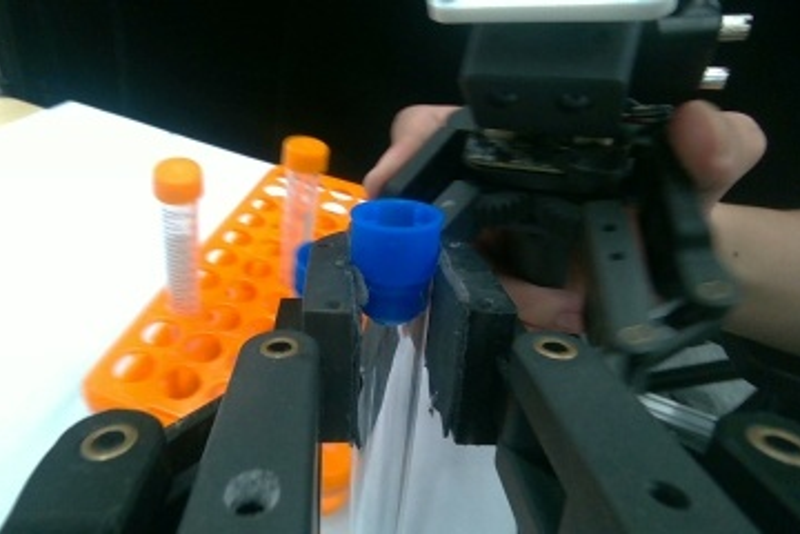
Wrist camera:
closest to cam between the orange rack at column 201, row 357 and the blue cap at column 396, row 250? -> The blue cap
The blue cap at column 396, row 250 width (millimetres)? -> Around 16 mm
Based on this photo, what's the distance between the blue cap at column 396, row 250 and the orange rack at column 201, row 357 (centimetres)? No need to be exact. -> Around 17 cm
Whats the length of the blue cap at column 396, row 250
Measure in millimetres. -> Around 27 mm
